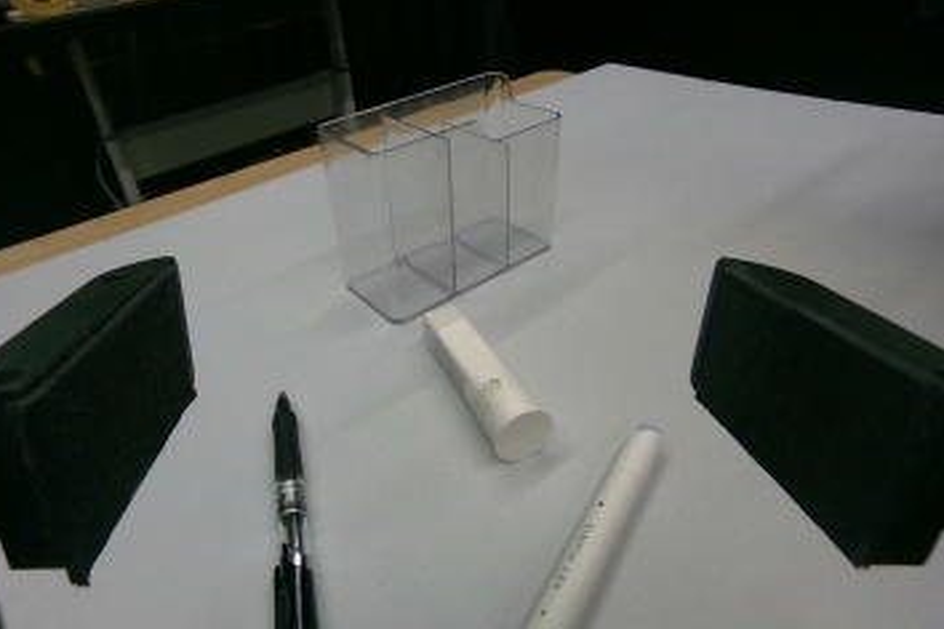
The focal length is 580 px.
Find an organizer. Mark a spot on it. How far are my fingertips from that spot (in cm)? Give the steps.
Where the fingertips would meet: at (428, 284), depth: about 10.8 cm
Organizer: at (438, 158), depth: about 29.1 cm
Ahead = object depth - fingertip depth = 29.1 - 10.8 = 18.3 cm
Right of the fingertips: about 1.3 cm
Down from the fingertips: about -7.1 cm
Distance = sqrt(ahead^2 + right^2 + down^2) = sqrt(18.3^2 + 1.3^2 + (-7.1)^2) = 19.7 cm
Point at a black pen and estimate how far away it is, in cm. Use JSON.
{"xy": [294, 601], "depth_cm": 19.5}
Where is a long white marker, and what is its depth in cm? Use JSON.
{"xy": [574, 582], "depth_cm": 18.7}
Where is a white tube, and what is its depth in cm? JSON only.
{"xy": [513, 422], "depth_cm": 23.1}
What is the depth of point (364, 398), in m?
0.28
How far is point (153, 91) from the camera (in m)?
2.01
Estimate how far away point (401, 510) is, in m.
0.23
